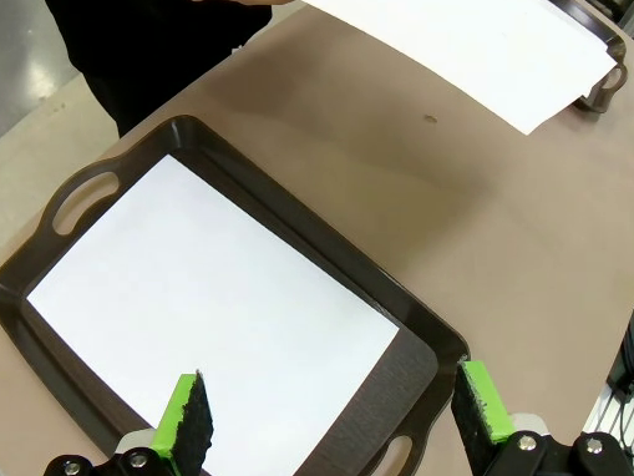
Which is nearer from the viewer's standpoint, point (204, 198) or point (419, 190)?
point (204, 198)

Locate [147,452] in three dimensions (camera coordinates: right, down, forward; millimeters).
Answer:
(-40, 51, 94)

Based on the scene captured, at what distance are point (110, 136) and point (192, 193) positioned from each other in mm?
1191

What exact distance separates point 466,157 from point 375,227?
0.513 ft

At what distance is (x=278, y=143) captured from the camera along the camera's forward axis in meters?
0.486

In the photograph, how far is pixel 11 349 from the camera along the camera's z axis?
35.9 centimetres

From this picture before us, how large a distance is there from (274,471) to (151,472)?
0.301 meters

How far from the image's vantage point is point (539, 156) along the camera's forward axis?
0.537m

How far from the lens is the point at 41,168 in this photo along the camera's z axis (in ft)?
4.417

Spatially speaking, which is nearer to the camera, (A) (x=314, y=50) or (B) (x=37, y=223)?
(B) (x=37, y=223)

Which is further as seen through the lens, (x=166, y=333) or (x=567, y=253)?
(x=567, y=253)

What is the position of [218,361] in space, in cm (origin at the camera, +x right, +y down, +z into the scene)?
(-8.7, 11.0, 38.3)

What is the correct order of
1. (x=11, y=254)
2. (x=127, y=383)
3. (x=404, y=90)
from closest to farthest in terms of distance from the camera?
(x=127, y=383), (x=11, y=254), (x=404, y=90)

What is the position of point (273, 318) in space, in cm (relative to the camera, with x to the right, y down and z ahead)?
(-4.0, 7.3, 40.5)

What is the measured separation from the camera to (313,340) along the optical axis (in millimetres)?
402

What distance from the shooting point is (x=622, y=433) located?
54.2cm

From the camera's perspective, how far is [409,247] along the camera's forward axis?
459 millimetres

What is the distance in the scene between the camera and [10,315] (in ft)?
1.174

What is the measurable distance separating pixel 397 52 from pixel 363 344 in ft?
1.283

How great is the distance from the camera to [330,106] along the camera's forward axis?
517mm

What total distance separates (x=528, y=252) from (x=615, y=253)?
149 millimetres

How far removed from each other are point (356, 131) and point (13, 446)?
0.496 m

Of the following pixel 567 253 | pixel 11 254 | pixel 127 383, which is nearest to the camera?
pixel 127 383
